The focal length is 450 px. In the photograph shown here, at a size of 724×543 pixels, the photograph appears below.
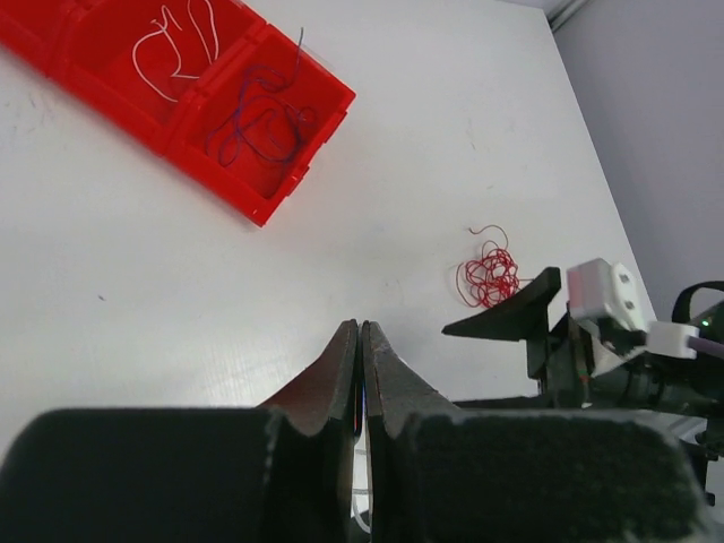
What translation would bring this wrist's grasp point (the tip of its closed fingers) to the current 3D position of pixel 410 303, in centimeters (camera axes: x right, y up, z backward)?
(5.8, -1.4, -40.3)

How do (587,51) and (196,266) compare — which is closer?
(196,266)

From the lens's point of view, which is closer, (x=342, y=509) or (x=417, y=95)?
(x=342, y=509)

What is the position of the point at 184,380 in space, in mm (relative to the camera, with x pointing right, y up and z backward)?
(-173, -98, -424)

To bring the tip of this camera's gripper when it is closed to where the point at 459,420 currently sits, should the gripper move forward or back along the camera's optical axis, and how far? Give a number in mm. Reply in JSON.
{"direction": "back", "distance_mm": 116}

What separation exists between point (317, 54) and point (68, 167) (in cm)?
33.5

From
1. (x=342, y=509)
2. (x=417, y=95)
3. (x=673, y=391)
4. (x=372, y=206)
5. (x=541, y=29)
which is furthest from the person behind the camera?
(x=541, y=29)

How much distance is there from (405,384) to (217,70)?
0.44 metres

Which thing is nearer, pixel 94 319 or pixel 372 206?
pixel 94 319

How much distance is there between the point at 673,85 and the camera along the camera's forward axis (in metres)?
0.72

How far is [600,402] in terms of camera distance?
0.33 meters

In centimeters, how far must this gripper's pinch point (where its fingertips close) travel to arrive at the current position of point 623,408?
28.8

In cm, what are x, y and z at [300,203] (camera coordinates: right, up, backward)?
(-7.6, 8.9, -52.3)

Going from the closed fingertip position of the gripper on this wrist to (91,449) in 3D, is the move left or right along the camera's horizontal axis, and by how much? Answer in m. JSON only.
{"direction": "left", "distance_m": 0.018}

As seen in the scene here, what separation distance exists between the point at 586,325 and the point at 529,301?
0.278 feet

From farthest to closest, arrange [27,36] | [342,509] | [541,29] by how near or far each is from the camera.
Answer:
1. [541,29]
2. [27,36]
3. [342,509]

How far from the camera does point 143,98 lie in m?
0.47

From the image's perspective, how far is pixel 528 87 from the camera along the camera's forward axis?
30.07 inches

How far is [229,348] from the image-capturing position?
0.45m

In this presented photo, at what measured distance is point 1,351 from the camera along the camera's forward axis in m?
0.37

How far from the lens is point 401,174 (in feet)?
1.96

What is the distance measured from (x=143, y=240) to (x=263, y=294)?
130mm

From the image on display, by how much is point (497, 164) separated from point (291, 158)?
0.33m

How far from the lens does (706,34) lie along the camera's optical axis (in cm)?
67.6

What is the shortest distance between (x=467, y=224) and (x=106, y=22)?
47.3 centimetres

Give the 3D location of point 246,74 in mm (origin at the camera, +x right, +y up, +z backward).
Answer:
(-129, 222, -478)

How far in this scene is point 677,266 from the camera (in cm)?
76.1
